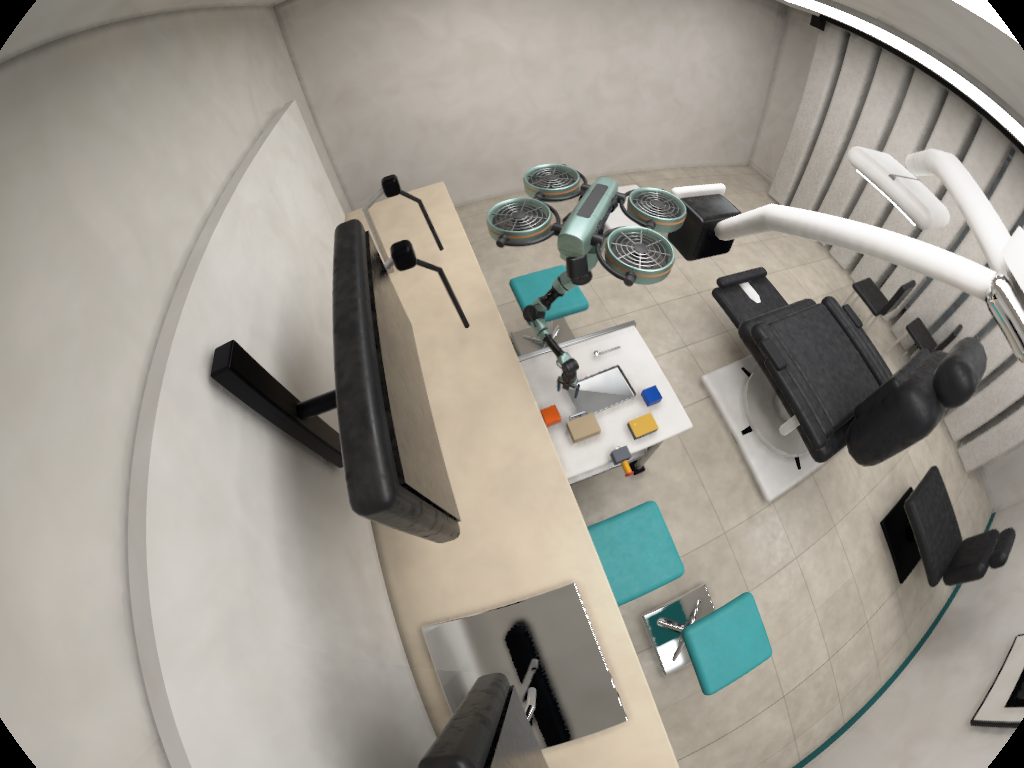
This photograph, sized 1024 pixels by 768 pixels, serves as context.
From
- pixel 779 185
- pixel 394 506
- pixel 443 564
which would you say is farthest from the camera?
pixel 779 185

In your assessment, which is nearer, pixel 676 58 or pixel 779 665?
pixel 779 665

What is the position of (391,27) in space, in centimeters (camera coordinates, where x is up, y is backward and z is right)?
(324.3, -209.7, -109.6)

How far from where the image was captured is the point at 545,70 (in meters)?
2.90

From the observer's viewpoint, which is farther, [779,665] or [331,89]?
[331,89]

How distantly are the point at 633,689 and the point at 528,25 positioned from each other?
499.0 centimetres

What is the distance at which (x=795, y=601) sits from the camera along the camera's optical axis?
5.940ft

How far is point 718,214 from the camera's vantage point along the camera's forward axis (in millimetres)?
1316

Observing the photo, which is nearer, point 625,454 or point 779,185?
point 625,454

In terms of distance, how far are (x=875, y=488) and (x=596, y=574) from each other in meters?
3.02

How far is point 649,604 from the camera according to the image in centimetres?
200.5

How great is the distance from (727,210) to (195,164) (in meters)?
2.23

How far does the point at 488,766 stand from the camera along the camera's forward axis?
14.31 inches

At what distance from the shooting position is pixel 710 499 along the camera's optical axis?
2.30m

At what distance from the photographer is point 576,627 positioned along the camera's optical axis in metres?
1.24

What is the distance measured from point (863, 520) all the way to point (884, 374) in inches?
51.32

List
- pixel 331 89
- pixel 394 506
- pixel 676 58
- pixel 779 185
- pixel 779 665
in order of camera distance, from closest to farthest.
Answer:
pixel 394 506 < pixel 779 665 < pixel 331 89 < pixel 676 58 < pixel 779 185

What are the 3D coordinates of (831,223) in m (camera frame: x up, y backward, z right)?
(0.455, -0.694, 0.905)

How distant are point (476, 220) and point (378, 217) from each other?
1.55 m

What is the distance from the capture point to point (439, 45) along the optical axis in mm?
2406

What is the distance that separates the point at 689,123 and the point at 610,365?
442.7 centimetres

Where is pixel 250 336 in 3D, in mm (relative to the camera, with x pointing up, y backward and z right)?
(156, -996, -861)

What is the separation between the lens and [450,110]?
3066mm
